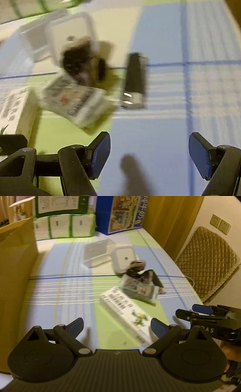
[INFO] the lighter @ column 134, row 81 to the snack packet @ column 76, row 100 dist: 7cm
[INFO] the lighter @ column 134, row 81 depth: 24cm
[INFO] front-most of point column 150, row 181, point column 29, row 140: point column 150, row 181
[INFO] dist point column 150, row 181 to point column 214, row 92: 11cm
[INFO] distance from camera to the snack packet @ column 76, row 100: 22cm
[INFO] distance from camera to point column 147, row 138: 20cm
